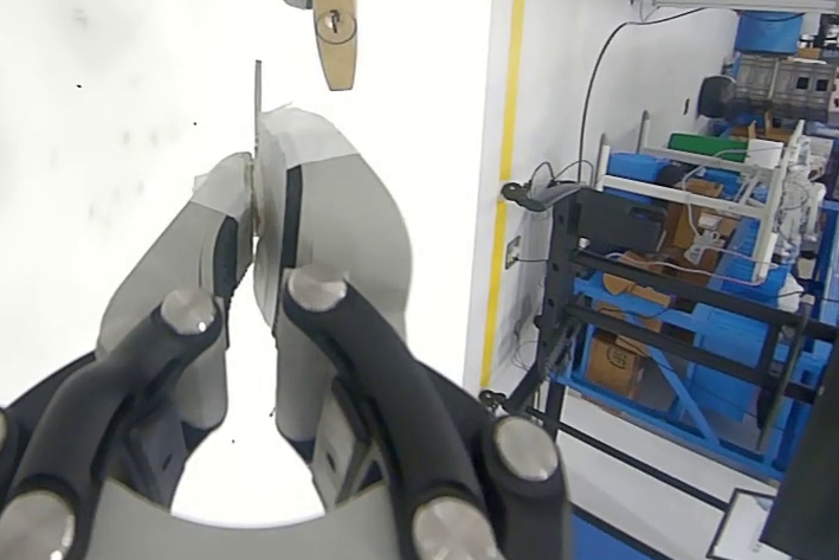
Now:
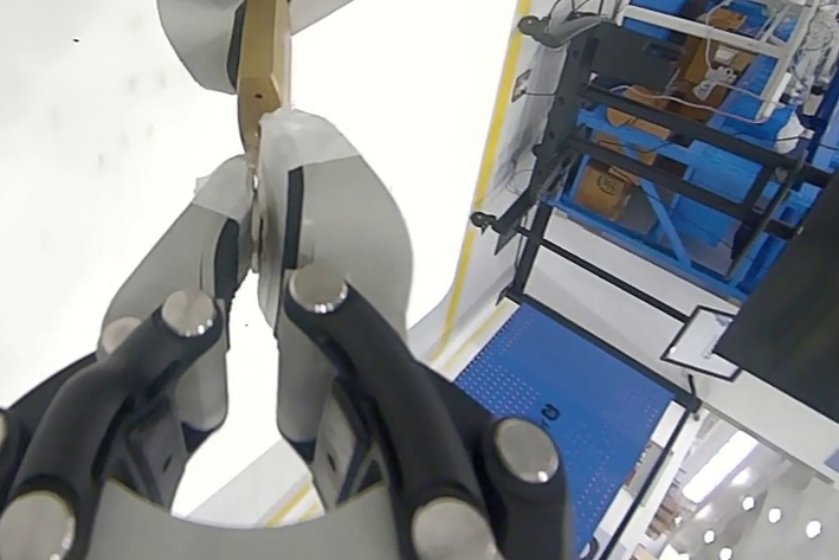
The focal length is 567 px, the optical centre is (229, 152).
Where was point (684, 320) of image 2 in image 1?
[723, 507]
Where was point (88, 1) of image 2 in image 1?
[94, 57]
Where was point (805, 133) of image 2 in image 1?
[805, 296]
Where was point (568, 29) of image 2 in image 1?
[550, 194]
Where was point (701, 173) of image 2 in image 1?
[709, 339]
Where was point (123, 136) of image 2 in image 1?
[117, 192]
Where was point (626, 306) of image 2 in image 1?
[660, 496]
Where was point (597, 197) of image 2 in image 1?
[608, 372]
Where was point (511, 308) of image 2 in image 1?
hidden
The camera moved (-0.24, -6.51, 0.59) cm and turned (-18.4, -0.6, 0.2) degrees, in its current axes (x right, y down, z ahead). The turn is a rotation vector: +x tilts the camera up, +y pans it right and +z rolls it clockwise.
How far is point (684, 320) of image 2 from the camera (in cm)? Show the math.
In image 1: (723, 507)
Lens distortion: too large to triangulate
Estimated depth ≈ 253.5 cm
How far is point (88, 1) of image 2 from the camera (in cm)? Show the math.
In image 1: (94, 57)
Lens distortion: small
Corrected for the turn = (94, 57) rotated by (18.4, 0.6, -0.2) degrees = (84, -147)
Disparity in y = -147 - 1 = -148 px
Pixels from centre = -147 - 152 = -299 px
Depth = (focal length × move down - pixels from centre × move ahead) / disparity = (567 × (-6.51) - (-299) × 0.59) / (-148) = (-3691.17 - (-176.41)) / (-148) = -3514.76 / (-148) = 23.7 cm
